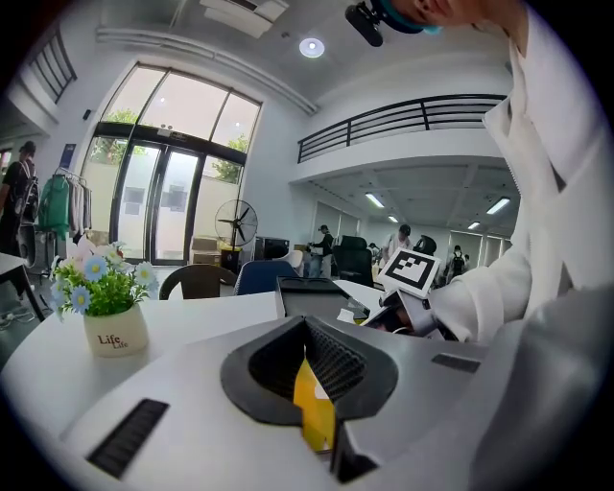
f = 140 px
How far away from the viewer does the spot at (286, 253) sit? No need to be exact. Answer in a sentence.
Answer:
From the viewpoint of this photo, the spot at (286, 253) is 3.0 meters away.
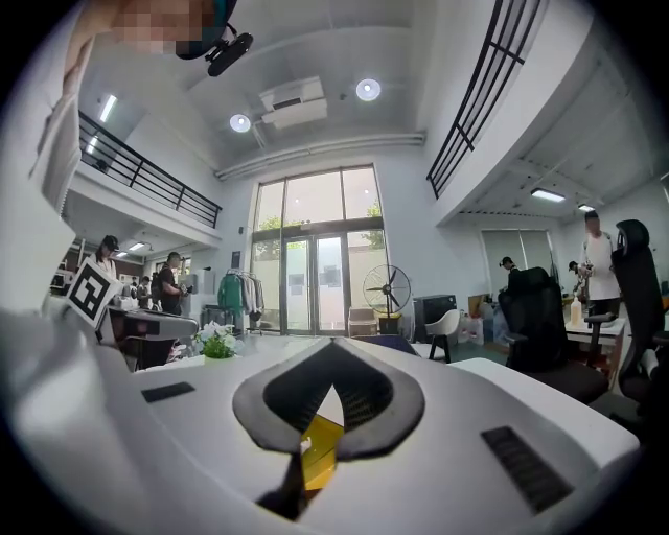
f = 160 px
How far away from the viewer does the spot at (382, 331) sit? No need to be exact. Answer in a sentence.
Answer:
From the viewpoint of this photo, the spot at (382, 331) is 2.7 meters away.
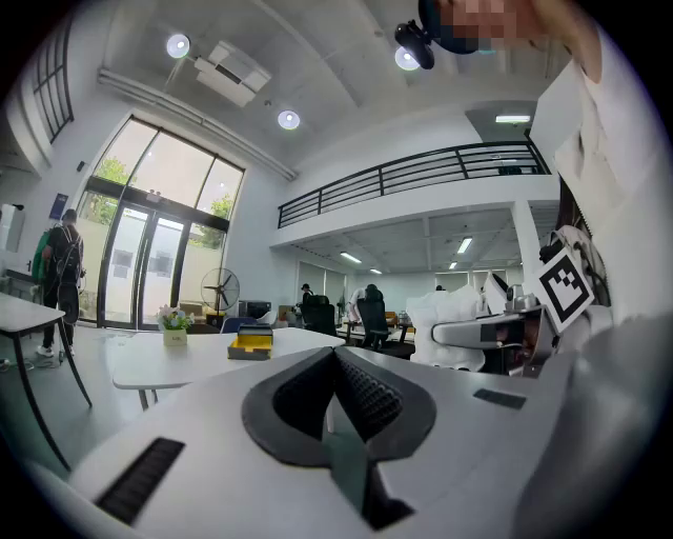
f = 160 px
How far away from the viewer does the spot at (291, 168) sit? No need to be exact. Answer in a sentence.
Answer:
From the viewpoint of this photo, the spot at (291, 168) is 4.4 meters away.
